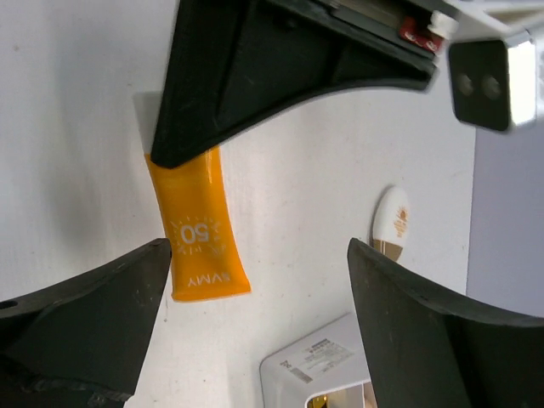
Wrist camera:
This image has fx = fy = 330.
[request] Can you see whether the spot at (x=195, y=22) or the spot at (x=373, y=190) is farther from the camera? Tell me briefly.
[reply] Probably the spot at (x=373, y=190).
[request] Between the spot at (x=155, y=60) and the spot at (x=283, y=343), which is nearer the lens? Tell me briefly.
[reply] Closer: the spot at (x=155, y=60)
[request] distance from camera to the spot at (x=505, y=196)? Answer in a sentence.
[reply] I'd say 54.0 centimetres.
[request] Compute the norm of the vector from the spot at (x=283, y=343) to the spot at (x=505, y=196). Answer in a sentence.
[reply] My estimate is 44.7 centimetres.
